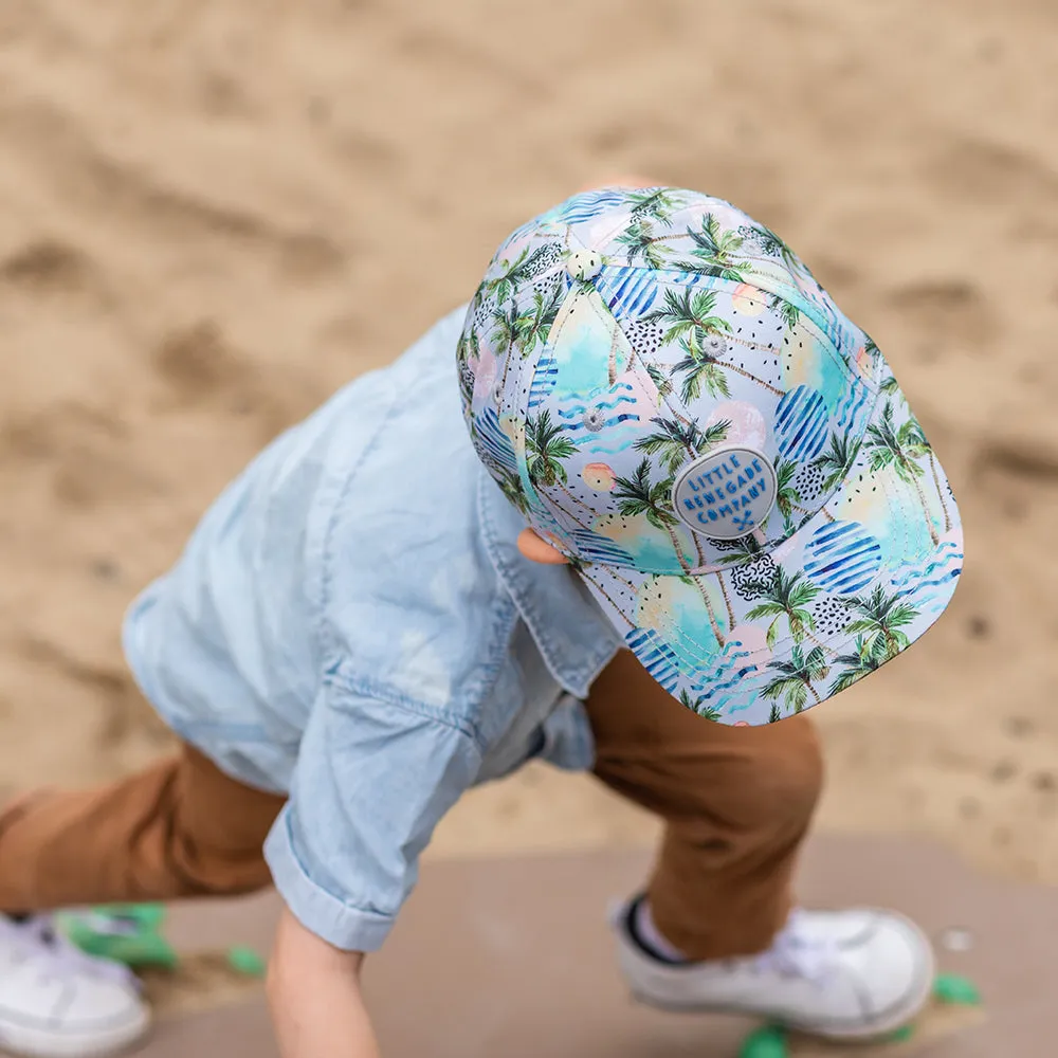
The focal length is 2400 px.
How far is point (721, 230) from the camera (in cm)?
97.7
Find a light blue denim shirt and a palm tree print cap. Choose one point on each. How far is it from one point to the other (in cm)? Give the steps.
Light blue denim shirt: pixel (367, 637), depth ≈ 104.3 cm
Palm tree print cap: pixel (708, 450), depth ≈ 95.0 cm
Offset in the image plane ≈ 16.1 cm
Depth offset = 104.3 − 95.0 = 9.3 cm
Straight-line distance = √(offset in the image plane² + depth offset²) = √(16.1² + 9.3²) = 18.6 cm
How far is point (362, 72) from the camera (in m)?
1.88
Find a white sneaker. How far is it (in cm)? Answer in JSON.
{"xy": [799, 974], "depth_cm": 129.0}
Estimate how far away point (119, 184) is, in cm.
179.8
